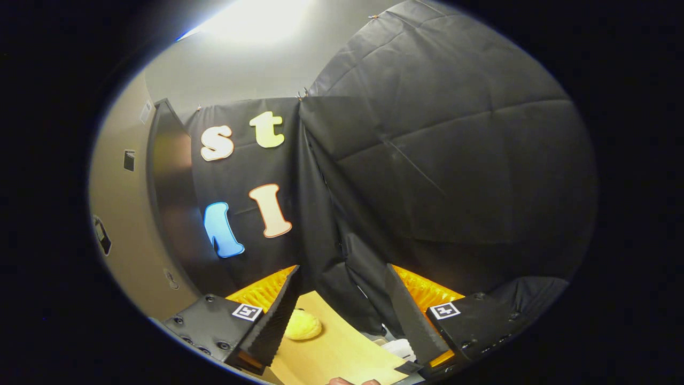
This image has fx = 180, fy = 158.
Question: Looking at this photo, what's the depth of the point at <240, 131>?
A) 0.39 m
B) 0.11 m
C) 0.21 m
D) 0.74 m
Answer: D

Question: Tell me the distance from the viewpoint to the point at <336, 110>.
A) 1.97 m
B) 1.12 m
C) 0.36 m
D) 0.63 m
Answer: D

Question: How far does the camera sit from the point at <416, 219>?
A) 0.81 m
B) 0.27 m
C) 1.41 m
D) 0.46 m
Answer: D

